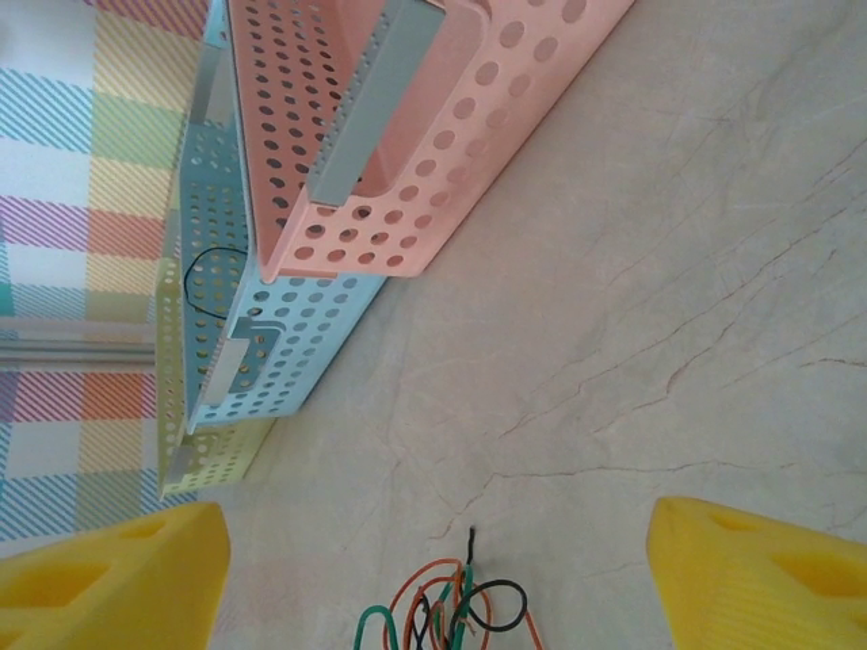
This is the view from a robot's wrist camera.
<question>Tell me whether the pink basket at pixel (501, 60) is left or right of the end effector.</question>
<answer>right</answer>
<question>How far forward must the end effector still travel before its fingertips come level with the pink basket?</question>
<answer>around 0.130m</answer>
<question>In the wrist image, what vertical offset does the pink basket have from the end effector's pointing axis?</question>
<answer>0.074m up</answer>
